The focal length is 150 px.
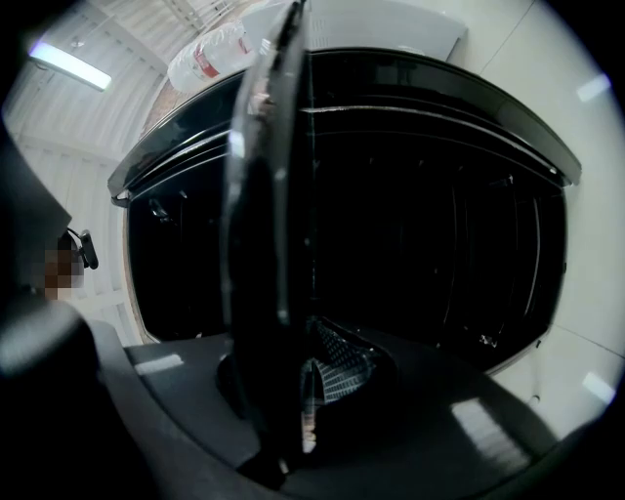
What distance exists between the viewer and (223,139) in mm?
139

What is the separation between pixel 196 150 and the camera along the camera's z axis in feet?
0.476
